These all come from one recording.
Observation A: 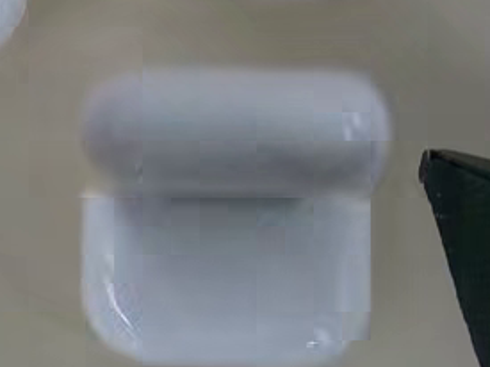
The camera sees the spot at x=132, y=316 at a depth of 109 mm.
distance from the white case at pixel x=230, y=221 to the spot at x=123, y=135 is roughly 21 mm
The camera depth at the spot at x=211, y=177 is 108 mm.
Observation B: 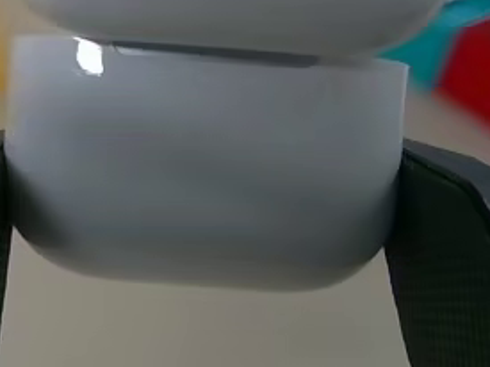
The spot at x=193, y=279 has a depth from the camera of 90 mm.
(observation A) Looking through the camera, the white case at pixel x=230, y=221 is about 109 mm away.
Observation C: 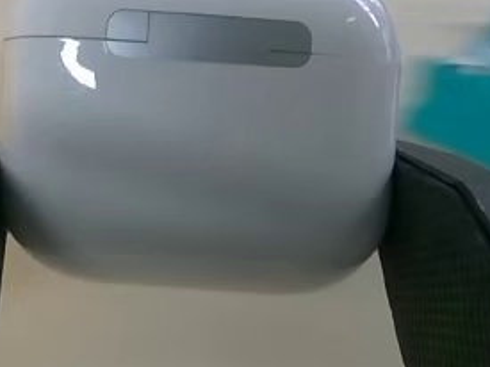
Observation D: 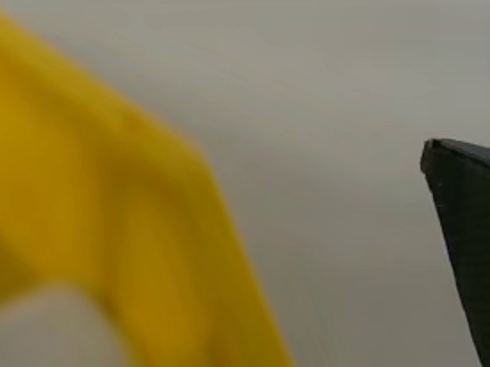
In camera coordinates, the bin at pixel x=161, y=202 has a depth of 161 mm.
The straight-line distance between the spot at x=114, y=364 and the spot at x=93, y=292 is 24 mm.
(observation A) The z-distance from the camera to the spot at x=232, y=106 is 108 mm.
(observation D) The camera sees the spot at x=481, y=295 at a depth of 91 mm.
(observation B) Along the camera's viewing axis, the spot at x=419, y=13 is 81 mm out.
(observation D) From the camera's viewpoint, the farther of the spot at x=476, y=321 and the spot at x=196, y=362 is the spot at x=196, y=362.
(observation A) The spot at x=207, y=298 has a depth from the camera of 109 mm.
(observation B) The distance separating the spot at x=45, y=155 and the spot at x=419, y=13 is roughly 47 mm.
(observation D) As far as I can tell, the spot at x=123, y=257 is 182 mm from the camera.
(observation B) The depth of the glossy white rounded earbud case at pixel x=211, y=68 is 83 mm.
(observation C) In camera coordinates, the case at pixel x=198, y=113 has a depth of 85 mm.
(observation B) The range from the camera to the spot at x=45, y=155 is 84 mm.
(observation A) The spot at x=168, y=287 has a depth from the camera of 109 mm.
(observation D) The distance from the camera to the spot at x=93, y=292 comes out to 202 mm.
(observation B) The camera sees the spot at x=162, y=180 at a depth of 85 mm.
